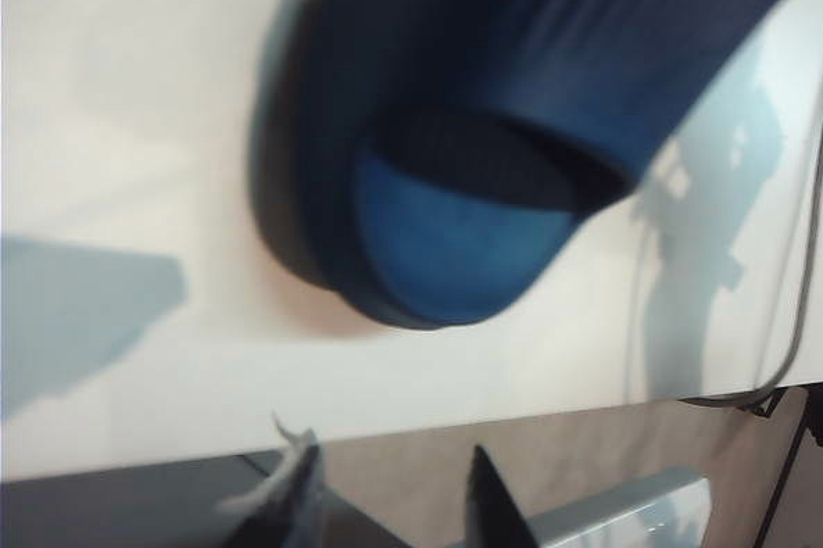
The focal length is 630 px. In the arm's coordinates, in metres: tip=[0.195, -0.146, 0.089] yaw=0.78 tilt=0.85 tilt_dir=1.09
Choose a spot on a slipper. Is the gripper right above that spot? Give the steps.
Slipper: at (516, 38)
Spot straight below the gripper: (188, 326)
Offset right in the image ~ 0.047 m
Offset up in the image ~ 0.063 m
Image right, in the arm's axes = (cos(yaw), sin(yaw)) = (cos(0.78), sin(0.78)) = (0.711, 0.703)
Image up, in the arm's axes = (-sin(yaw), cos(yaw)) = (-0.703, 0.711)
Move = offset right * image right + offset up * image up = 0.047 * (0.711, 0.703) + 0.063 * (-0.703, 0.711) = (-0.011, 0.078) m
New position = tip + move = (0.195, -0.146) + (-0.011, 0.078) = (0.184, -0.068) m
Length of the move = sqrt((-0.011)**2 + 0.078**2) = 0.079 m
Lined up (within 0.02 m)? 0.079 >= 0.02, so no
